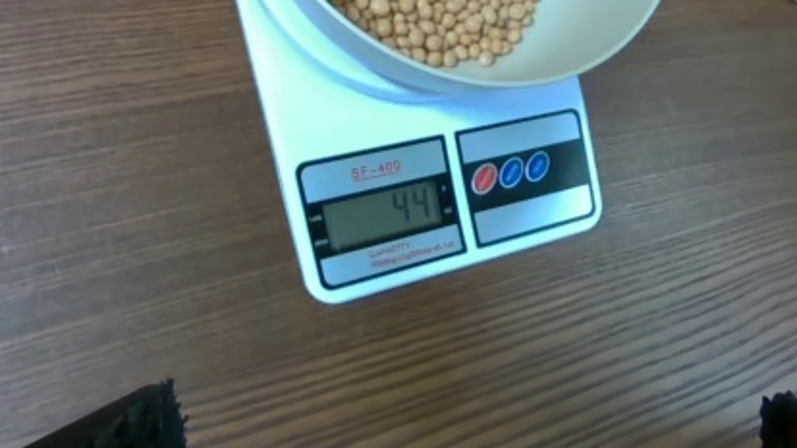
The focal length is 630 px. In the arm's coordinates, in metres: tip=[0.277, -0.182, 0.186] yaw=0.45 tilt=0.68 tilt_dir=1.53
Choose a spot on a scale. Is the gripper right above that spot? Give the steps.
Scale: at (437, 180)
Going straight down, the gripper lands at: (326, 331)
Gap right in the image ≈ 0.044 m
Gap up in the image ≈ 0.069 m
Image right, in the arm's axes = (cos(yaw), sin(yaw)) = (cos(0.45), sin(0.45)) = (0.900, 0.435)
Image up, in the arm's axes = (-sin(yaw), cos(yaw)) = (-0.435, 0.900)
Move = gap right × image right + gap up × image up = 0.044 × (0.900, 0.435) + 0.069 × (-0.435, 0.900) = (0.010, 0.081) m
Target = tip + move = (0.277, -0.182) + (0.010, 0.081) = (0.287, -0.101) m
Distance to move = √(0.010² + 0.081²) = 0.082 m
Lined up (within 0.02 m)? 0.082 ≥ 0.02, so no
